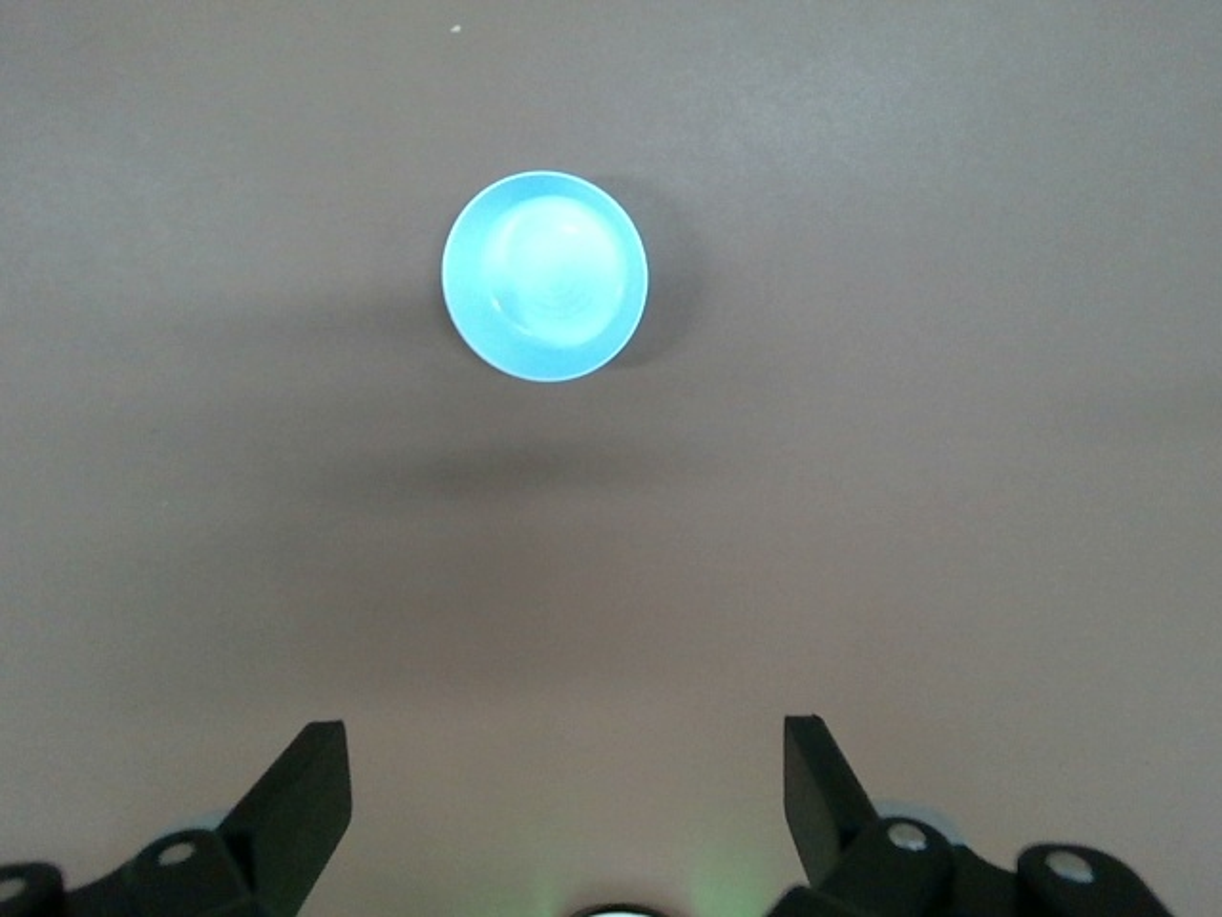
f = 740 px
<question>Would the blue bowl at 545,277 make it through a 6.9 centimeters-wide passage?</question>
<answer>no</answer>
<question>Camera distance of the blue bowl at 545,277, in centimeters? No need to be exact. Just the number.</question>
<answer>47</answer>
